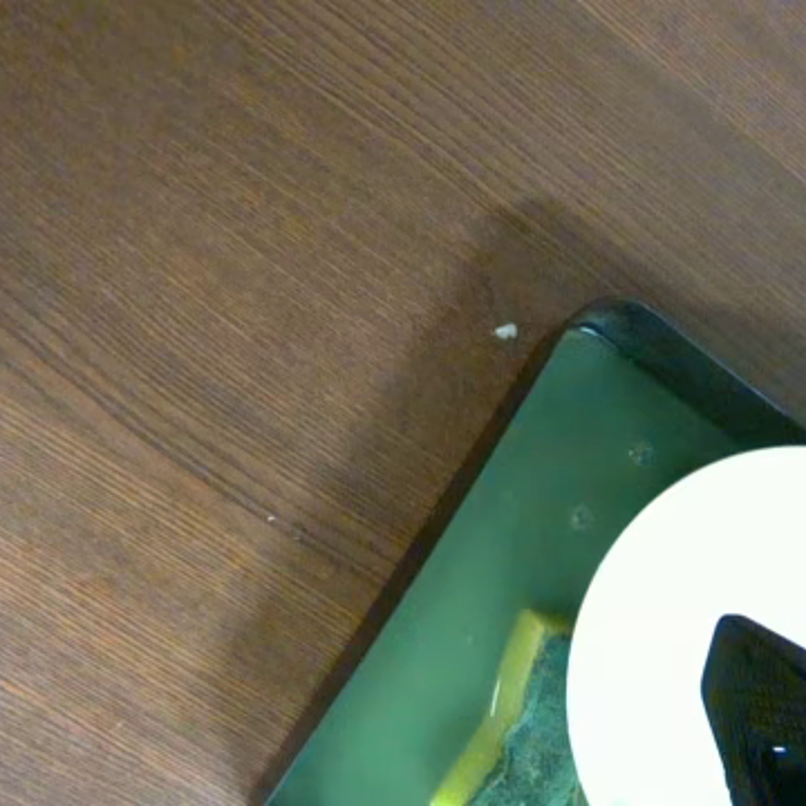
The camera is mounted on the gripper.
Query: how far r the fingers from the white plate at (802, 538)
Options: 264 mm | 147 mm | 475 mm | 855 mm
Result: 264 mm
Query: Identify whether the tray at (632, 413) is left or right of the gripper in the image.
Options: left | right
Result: right
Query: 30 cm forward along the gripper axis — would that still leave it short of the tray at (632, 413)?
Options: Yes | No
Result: No
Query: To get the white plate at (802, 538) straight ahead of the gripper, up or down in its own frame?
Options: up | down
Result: down
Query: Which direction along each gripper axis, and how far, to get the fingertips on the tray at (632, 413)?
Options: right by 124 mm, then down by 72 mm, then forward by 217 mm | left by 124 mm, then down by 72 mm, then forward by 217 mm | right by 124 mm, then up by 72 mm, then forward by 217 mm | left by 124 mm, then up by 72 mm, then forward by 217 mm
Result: right by 124 mm, then down by 72 mm, then forward by 217 mm
